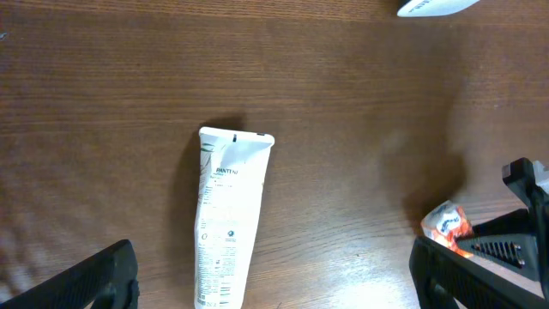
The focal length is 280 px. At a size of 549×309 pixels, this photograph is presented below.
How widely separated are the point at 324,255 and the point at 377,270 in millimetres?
86

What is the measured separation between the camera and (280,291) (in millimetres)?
341

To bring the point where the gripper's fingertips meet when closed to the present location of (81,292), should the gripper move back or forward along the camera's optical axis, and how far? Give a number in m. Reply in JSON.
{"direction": "back", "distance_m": 0.026}

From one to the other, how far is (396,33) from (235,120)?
0.695 feet

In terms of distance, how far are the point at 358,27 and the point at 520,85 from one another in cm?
26.0

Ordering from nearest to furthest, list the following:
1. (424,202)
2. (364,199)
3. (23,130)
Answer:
1. (23,130)
2. (364,199)
3. (424,202)

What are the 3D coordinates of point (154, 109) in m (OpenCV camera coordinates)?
(-0.116, -0.045, 0.269)

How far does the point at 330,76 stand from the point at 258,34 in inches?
3.55

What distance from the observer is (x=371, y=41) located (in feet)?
1.031

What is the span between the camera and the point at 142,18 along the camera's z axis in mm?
253

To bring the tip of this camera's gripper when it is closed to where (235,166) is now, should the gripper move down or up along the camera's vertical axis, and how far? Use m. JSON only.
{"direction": "up", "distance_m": 0.024}

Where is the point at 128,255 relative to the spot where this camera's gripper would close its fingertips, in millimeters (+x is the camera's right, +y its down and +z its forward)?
(-47, -1, -4)

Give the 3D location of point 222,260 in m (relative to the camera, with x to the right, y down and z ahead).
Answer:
(-0.051, 0.103, 0.273)

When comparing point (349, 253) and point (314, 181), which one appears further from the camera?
point (349, 253)

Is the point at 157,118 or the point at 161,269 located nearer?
the point at 157,118

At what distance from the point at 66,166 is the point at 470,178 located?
1.599 feet

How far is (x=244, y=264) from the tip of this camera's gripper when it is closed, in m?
0.202

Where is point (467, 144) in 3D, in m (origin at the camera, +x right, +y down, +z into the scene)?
(0.263, -0.015, 0.376)

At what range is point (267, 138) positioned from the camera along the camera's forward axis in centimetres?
27.1

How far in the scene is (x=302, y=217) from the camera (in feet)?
1.084

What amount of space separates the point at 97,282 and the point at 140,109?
222mm

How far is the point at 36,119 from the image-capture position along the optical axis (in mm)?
246

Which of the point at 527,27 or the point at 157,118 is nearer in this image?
the point at 157,118

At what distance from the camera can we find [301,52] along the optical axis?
296mm

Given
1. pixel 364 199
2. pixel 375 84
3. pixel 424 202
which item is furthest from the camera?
pixel 424 202

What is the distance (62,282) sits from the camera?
6.5cm

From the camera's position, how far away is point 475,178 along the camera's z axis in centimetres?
39.0
